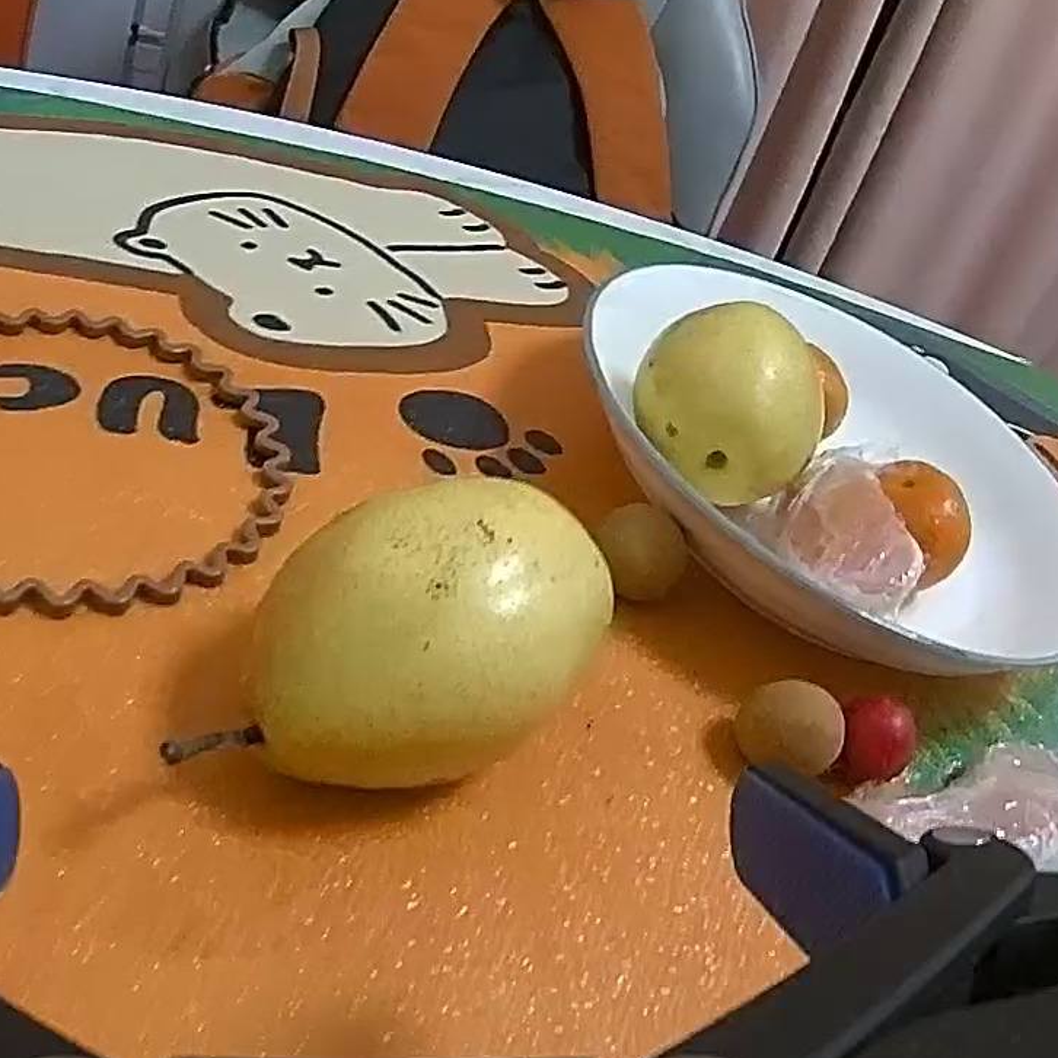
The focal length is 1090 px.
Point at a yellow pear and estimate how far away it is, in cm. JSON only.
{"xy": [726, 385], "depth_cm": 29.8}
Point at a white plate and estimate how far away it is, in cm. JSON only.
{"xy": [1026, 601], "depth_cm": 32.0}
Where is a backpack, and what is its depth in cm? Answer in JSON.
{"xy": [475, 61], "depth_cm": 73.6}
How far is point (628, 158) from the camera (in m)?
0.742
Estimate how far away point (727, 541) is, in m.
0.273
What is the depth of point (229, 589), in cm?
26.1
